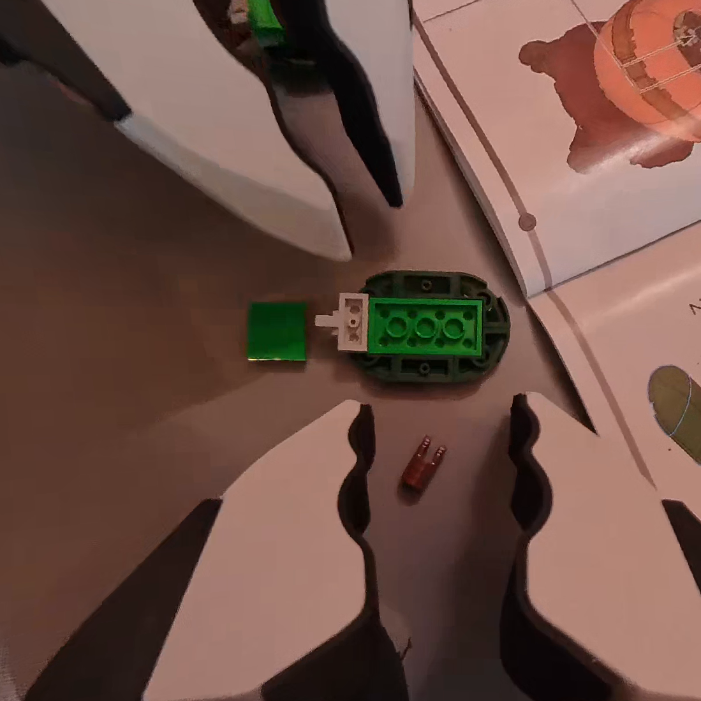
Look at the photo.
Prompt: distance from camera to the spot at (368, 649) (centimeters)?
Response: 6.6

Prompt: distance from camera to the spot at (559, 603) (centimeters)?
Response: 6.3

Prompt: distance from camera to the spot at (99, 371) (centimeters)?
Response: 16.9

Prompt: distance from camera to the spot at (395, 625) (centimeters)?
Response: 13.0

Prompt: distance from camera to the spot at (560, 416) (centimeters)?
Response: 10.8

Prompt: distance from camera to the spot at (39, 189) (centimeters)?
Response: 19.1

